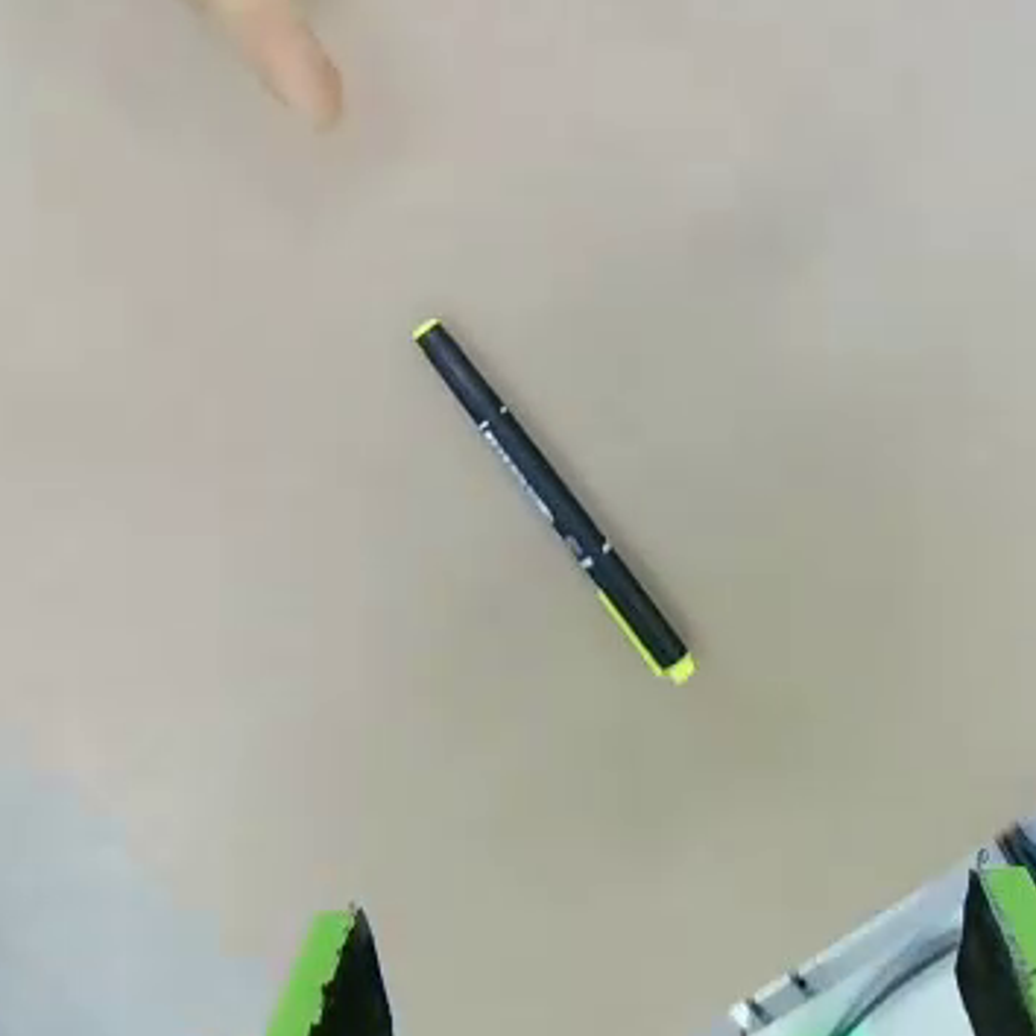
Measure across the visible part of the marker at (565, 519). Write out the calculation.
True size ≈ 13.4 cm
Endpoints: (423, 329), (686, 680)
Apparent size = √((686 − 423)² + (680 − 329)²) = 439 px
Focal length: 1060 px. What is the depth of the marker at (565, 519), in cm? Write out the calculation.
Distance from the camera = focal length × true size ÷ apparent size = 1060 × 13.4 ÷ 439 = 32.4 cm
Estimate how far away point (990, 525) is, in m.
0.310
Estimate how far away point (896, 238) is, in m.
0.286
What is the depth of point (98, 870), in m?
1.522
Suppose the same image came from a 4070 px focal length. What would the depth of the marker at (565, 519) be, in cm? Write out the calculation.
Distance from the camera = focal length × true size ÷ apparent size = 4070 × 13.4 ÷ 439 = 124.2 cm
